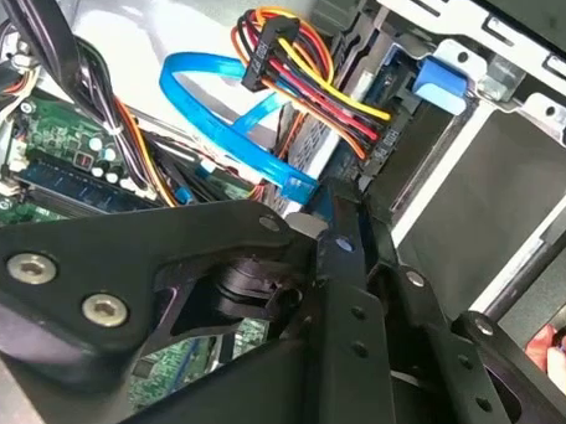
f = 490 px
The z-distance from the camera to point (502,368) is 102 mm.
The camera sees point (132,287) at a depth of 77 mm.
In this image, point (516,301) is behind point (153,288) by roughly 94 mm.
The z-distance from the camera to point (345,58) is 212 mm.
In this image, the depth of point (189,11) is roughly 295 mm.
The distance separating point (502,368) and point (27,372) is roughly 90 mm.
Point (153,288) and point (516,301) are 143 mm apart.
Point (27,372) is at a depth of 67 mm.
